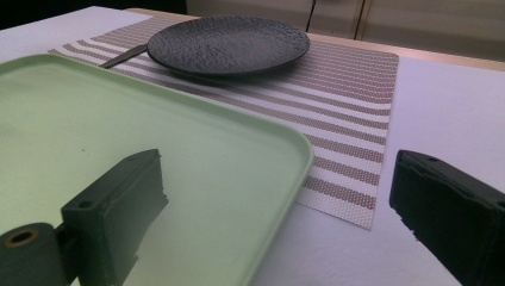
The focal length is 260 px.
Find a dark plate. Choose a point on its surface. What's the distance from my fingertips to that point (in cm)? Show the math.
Where the fingertips would meet: pixel (272, 157), depth ≈ 11.2 cm
Dark plate: pixel (226, 44), depth ≈ 35.7 cm
Ahead = object depth − fingertip depth = 35.7 − 11.2 = 24.5 cm
Right of the fingertips ≈ -4.4 cm
Down from the fingertips ≈ -14.2 cm
Total distance = √(ahead² + right² + down²) = √(24.5² + (-4.4)² + (-14.2)²) = 28.7 cm
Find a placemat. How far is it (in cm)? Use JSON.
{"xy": [325, 95], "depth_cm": 26.6}
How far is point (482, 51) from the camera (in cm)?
109.7
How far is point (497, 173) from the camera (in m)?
0.184
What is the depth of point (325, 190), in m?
0.175
